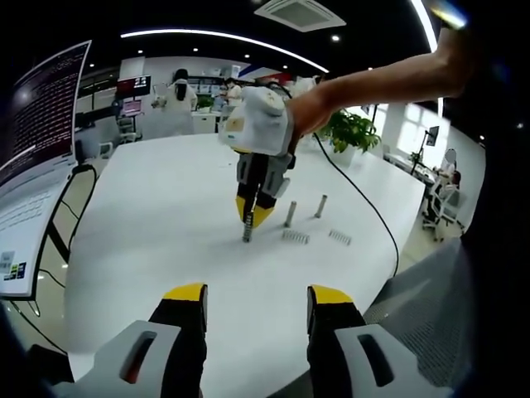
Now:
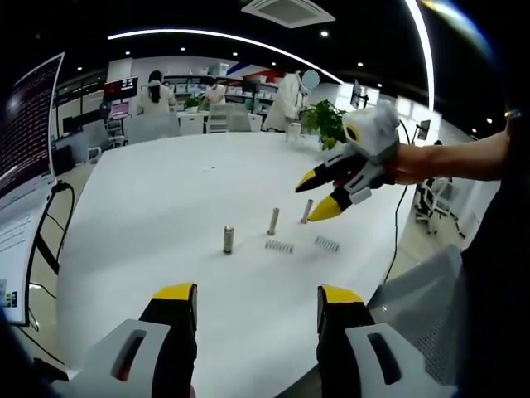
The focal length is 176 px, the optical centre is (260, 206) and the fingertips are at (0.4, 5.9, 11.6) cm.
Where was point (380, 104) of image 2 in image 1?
[389, 110]
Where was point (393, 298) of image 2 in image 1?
[400, 291]
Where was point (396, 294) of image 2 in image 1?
[402, 288]
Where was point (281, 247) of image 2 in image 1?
[297, 238]
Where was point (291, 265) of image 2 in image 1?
[305, 257]
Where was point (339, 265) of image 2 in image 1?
[350, 257]
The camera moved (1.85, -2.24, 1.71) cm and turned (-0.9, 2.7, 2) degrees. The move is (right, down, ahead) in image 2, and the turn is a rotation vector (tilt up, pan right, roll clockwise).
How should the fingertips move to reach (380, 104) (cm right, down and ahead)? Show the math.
Same point in image 1: (389, 110)
Lens distortion: too large to triangulate
Estimated depth ≈ 15.8 cm
Right of the camera ≈ 15.5 cm
Down from the camera ≈ -13.3 cm
Offset = (right, down, depth) - fingertips = (15.5, -13.3, 15.8) - (0.4, 5.9, 11.6) = (15.1, -19.2, 4.2) cm
Is that point where the fingertips would close? no
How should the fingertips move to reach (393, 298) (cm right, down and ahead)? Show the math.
Same point in image 1: (400, 291)
Lens distortion: too large to triangulate
Estimated depth ≈ 20.4 cm
Right of the camera ≈ 22.7 cm
Down from the camera ≈ 15.5 cm
Offset = (right, down, depth) - fingertips = (22.7, 15.5, 20.4) - (0.4, 5.9, 11.6) = (22.3, 9.6, 8.8) cm
Is that point where the fingertips would close? no
